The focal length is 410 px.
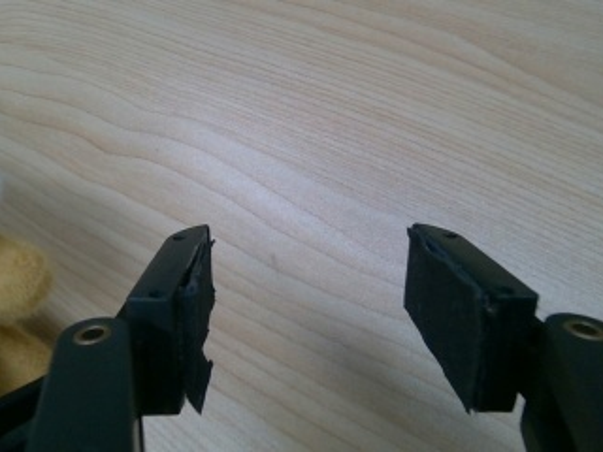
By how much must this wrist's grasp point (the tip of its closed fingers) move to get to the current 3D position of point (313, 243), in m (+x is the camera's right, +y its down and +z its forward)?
(0.003, 0.000, 0.041)

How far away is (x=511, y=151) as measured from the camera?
165mm

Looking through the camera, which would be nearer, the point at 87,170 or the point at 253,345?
the point at 253,345

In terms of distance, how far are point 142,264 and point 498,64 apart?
0.173 m

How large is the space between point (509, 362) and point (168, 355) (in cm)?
5.8

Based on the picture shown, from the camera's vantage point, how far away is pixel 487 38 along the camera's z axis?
7.51 inches

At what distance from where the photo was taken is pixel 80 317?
14.8 cm

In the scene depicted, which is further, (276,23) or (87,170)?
(276,23)

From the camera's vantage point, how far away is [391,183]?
6.39 inches

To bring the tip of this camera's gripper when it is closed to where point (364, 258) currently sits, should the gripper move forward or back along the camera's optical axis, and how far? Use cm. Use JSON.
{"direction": "forward", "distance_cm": 3.7}

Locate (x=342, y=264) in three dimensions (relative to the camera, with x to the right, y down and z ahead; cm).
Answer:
(1.4, 1.4, 14.9)

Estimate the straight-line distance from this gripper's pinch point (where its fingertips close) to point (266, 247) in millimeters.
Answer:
44

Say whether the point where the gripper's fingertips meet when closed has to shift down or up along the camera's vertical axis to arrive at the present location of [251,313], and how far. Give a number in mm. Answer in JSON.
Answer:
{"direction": "down", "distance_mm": 24}

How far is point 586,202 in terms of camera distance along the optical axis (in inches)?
6.05

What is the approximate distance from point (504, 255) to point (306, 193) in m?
0.074

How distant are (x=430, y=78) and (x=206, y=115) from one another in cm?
10.1

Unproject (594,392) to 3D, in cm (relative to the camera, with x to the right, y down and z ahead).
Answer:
(3.8, 2.2, 5.5)

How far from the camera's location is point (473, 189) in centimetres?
15.9

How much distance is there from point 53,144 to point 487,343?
197 mm

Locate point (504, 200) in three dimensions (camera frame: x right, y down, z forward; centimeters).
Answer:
(7.5, -0.9, 15.6)

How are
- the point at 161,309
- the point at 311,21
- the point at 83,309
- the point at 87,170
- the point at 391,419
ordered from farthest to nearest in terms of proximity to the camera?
the point at 311,21
the point at 87,170
the point at 83,309
the point at 391,419
the point at 161,309

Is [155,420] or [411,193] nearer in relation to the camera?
[155,420]

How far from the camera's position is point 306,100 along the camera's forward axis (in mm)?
183

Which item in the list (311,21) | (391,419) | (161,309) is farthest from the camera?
(311,21)

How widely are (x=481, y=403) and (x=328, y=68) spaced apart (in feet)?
0.518

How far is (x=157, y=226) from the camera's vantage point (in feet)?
0.530

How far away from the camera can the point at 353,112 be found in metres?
0.179
